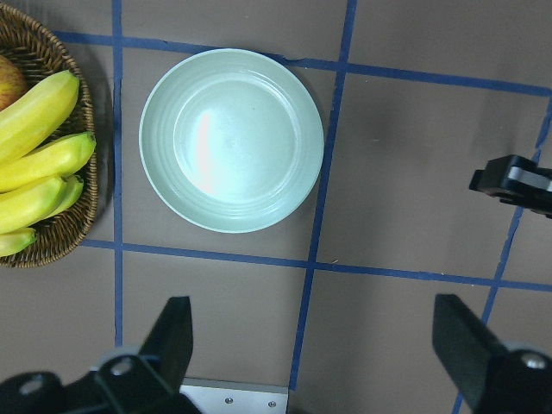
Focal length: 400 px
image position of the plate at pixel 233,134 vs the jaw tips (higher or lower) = higher
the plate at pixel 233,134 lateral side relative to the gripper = left
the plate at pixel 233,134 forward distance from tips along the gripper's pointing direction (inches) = 11.9
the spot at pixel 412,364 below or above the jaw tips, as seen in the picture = below
